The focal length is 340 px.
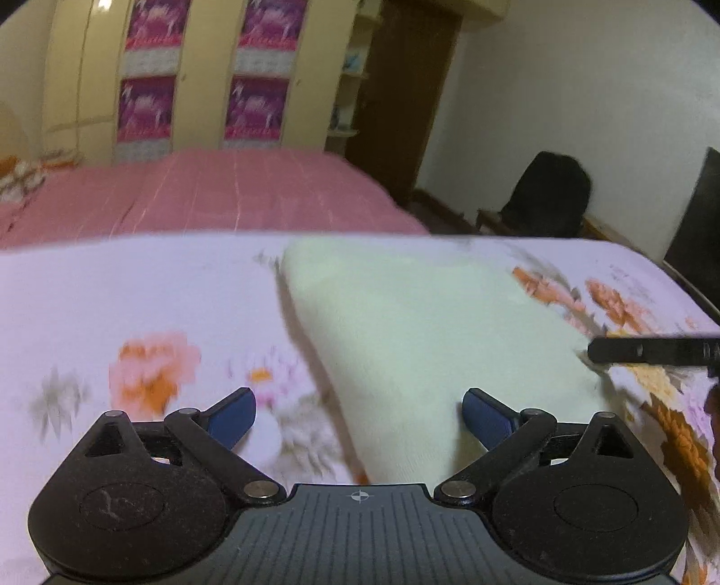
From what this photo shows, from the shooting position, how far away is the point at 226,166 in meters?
1.359

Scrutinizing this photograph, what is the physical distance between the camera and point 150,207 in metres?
0.932

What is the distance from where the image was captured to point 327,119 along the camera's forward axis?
6.926 feet

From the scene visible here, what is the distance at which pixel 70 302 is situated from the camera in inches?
7.86

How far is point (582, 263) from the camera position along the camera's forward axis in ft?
1.740

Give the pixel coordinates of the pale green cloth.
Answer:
(431, 324)

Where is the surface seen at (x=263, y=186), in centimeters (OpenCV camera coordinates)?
(-37.6, -49.9, 122.9)

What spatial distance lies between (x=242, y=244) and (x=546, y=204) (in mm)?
2248

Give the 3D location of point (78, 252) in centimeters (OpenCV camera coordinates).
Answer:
(-28.2, -6.0, 24.4)

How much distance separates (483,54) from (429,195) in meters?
1.561

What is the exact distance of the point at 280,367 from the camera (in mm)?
217

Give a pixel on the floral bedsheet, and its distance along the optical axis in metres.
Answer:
[112, 293], 0.221 metres

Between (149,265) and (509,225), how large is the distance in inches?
92.75

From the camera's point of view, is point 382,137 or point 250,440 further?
point 382,137

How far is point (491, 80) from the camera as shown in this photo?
221.2 cm

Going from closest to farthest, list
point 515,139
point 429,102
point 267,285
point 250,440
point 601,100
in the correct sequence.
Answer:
point 250,440, point 267,285, point 601,100, point 515,139, point 429,102

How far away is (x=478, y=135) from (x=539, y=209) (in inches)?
39.63

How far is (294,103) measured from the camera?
1.921 meters

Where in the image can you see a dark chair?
(546, 193)

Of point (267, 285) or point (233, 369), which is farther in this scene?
point (267, 285)
